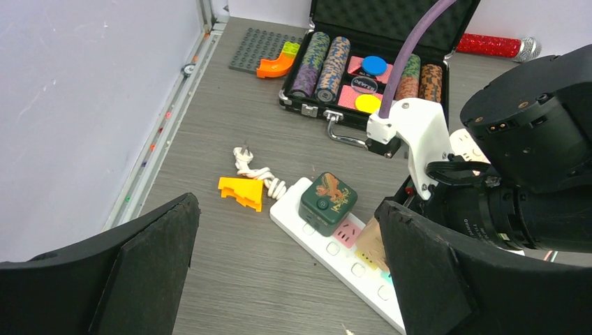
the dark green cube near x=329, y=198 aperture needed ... 2.3 inches
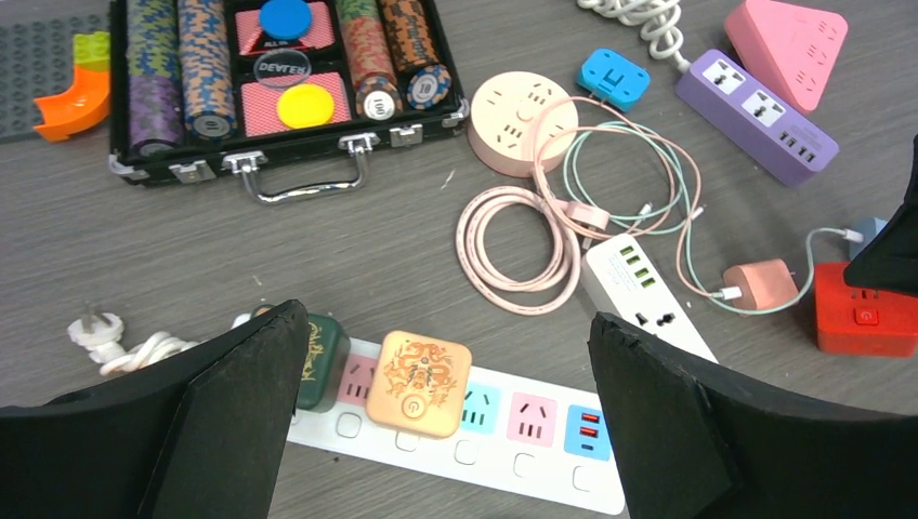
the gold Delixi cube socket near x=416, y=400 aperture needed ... 2.1 inches
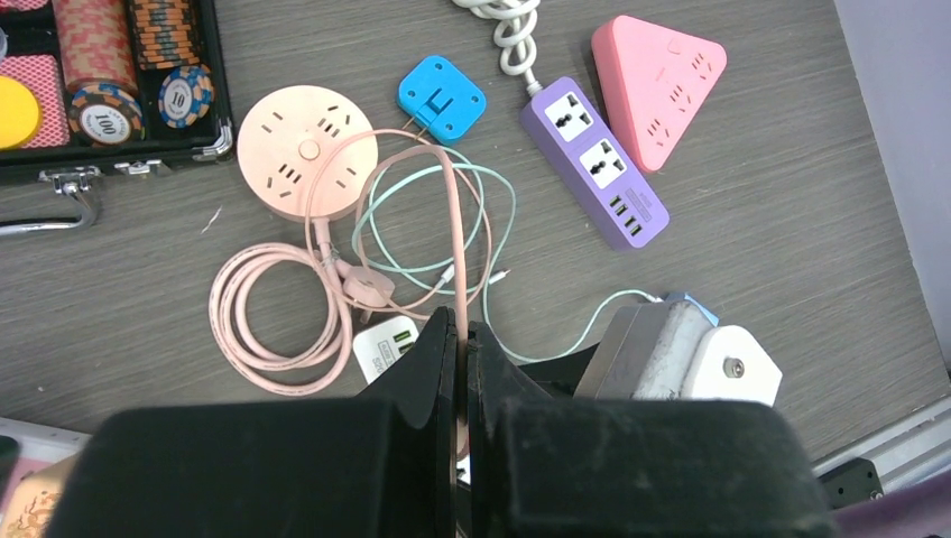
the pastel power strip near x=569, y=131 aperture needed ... 2.2 inches
